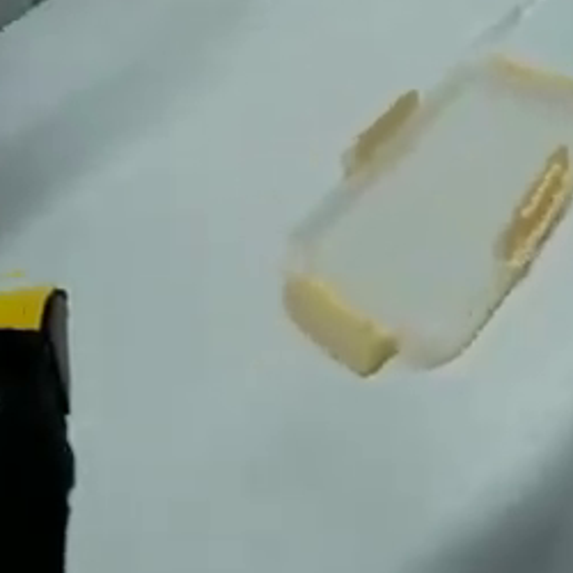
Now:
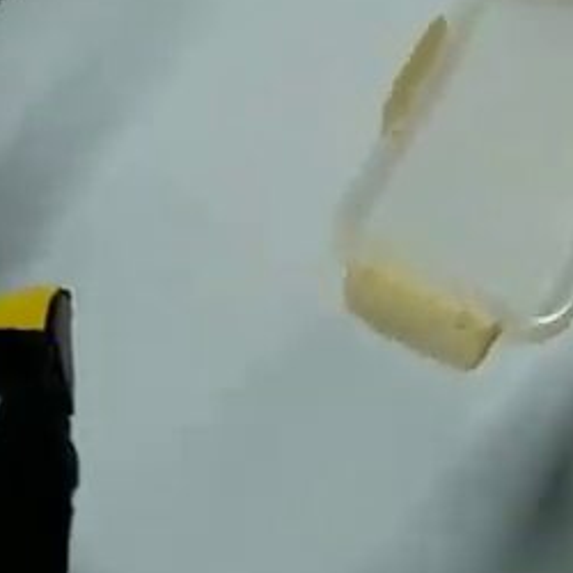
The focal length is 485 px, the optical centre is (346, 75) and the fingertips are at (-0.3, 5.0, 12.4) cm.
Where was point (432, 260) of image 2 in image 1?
[358, 283]
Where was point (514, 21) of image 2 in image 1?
[483, 105]
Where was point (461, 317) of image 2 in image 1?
[365, 329]
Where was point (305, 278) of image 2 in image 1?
[257, 284]
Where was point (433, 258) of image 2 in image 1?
[359, 282]
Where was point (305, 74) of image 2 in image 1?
[300, 119]
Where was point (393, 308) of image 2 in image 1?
[317, 315]
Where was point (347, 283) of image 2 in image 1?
[286, 290]
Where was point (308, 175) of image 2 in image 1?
[279, 201]
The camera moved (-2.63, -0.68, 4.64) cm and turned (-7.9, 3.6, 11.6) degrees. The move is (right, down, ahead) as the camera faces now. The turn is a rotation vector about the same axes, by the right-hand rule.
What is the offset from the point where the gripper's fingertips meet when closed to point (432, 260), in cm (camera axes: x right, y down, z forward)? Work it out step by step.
In image 1: (358, 283)
Lens distortion: noticeable, but triangulation still works here
With the camera's turn undone = (358, 283) rotated by (7.9, -3.6, -11.6) degrees = (361, 205)
Disparity in x = 361 - 432 = -71 px
Pixels from centre = 361 - 346 = 15 px
Depth = (focal length * move right - pixels from centre * move ahead) / disparity = (485 * (-2.63) - 15 * 4.64) / (-71) = (-1275.55 - 69.6) / (-71) = -1345.15 / (-71) = 18.9 cm
Right of the camera: about 3.6 cm
Down from the camera: about 7.7 cm
Offset = (right, down, depth) - fingertips = (3.6, 7.7, 18.9) - (-0.3, 5.0, 12.4) = (3.9, 2.7, 6.5) cm
Is that point where the fingertips would close? no
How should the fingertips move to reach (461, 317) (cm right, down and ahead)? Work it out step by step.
In image 1: (365, 329)
Lens distortion: too large to triangulate
Depth: about 15.3 cm
Right of the camera: about 4.1 cm
Down from the camera: about 8.6 cm
Offset = (right, down, depth) - fingertips = (4.1, 8.6, 15.3) - (-0.3, 5.0, 12.4) = (4.4, 3.6, 2.9) cm
Is that point where the fingertips would close? no
